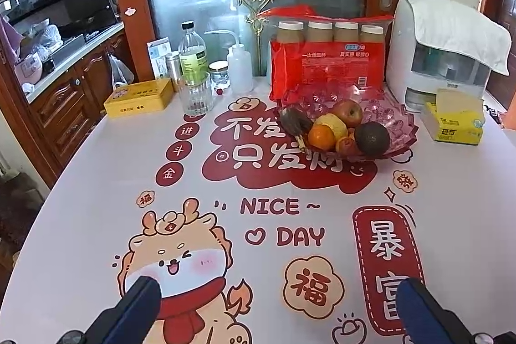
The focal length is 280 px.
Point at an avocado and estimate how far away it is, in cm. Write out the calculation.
Pixel: (372, 138)
Opposite edges: (358, 125), (385, 152)
Apparent size = √((385 - 358)² + (152 - 125)²) = 38 px
Physical size ≈ 6.0 cm
Distance from the camera = focal length · physical size / apparent size = 280 · 6.0 / 38 = 44.2 cm
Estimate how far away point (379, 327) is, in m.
0.313
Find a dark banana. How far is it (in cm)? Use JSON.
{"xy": [294, 121], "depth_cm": 43.1}
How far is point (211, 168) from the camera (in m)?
0.505
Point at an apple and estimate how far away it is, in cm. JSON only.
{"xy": [348, 113], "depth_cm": 52.4}
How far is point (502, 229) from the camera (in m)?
0.393
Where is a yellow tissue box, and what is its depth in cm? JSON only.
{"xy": [456, 119], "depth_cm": 51.8}
